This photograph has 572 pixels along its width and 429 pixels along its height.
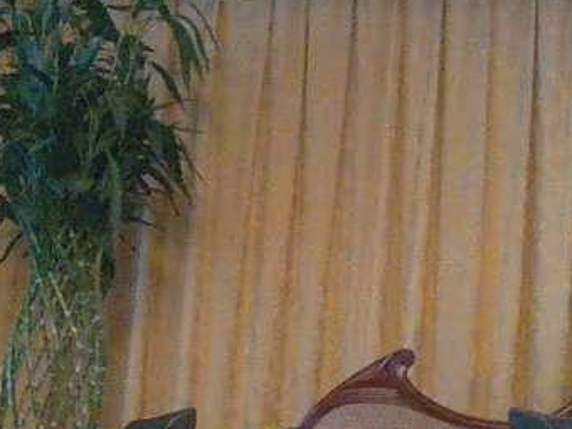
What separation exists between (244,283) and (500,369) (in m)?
1.012

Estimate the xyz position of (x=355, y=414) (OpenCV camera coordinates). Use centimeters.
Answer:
(20.0, 57.3, 185.1)

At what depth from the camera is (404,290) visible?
7.968 ft

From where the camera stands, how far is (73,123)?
6.370 ft

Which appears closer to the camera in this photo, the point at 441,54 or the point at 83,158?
the point at 83,158

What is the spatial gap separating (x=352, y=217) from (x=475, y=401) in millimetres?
816

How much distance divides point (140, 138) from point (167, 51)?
862mm

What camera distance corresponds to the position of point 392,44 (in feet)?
8.505

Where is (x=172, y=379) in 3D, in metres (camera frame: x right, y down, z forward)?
(-0.439, 0.640, 2.550)

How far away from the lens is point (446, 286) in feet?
7.888

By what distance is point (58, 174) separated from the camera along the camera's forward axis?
1.913m

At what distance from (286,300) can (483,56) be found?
1.188 meters

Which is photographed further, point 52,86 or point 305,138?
point 305,138

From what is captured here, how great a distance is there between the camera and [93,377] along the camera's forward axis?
196.5cm

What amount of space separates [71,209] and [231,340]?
876mm

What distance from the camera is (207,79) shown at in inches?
106.74

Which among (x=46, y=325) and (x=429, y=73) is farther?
(x=429, y=73)

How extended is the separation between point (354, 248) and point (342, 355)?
40.8 cm

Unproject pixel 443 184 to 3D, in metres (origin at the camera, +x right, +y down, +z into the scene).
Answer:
(0.589, -0.112, 2.465)

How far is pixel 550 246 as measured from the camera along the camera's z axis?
2332 millimetres

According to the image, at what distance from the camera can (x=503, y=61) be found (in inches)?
98.18
